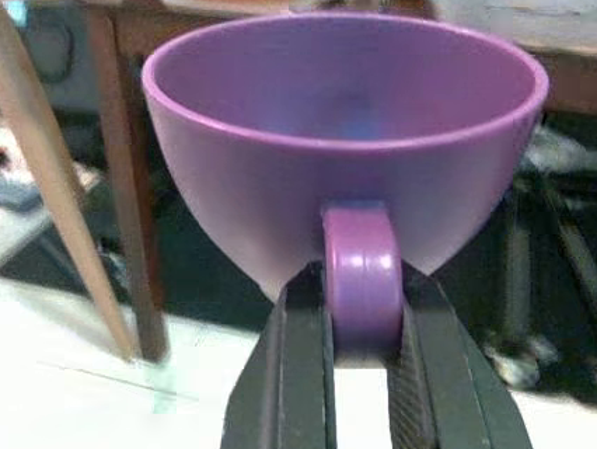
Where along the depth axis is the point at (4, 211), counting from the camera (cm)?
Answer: 143.3 centimeters
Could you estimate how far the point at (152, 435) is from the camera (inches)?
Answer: 35.5 inches
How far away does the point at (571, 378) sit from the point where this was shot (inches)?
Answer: 38.5 inches
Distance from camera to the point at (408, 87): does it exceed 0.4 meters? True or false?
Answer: false
